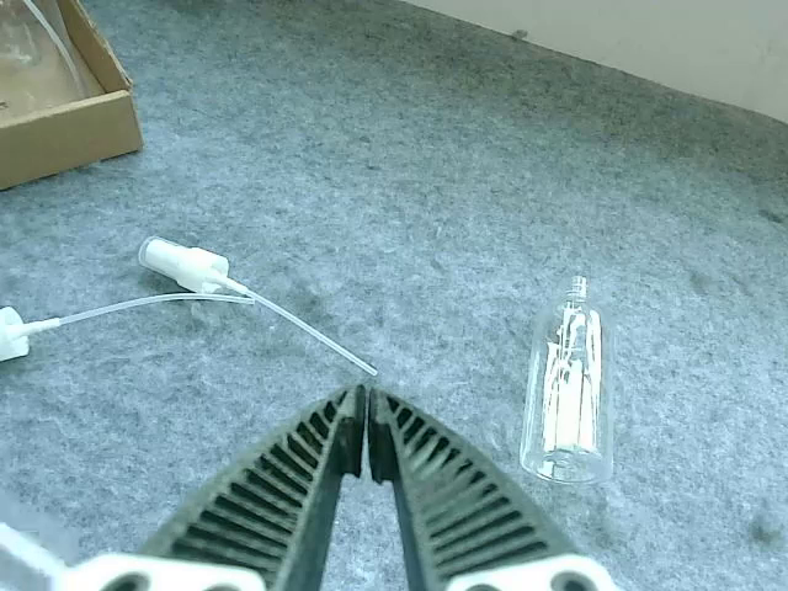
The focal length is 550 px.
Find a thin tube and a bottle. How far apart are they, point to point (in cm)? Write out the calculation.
Thin tube: pixel (165, 296), depth: about 26.8 cm
Bottle: pixel (568, 424), depth: about 28.6 cm
Offset across the image: about 21.0 cm
Depth offset = 28.6 - 26.8 = 1.8 cm
Straight-line distance = sqrt(offset across the image^2 + depth offset^2) = sqrt(21.0^2 + 1.8^2) = 21.1 cm
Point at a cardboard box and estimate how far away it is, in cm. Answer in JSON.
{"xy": [53, 140], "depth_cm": 29.8}
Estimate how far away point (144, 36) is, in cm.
39.8
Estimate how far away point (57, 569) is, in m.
0.216
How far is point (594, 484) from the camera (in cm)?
27.4
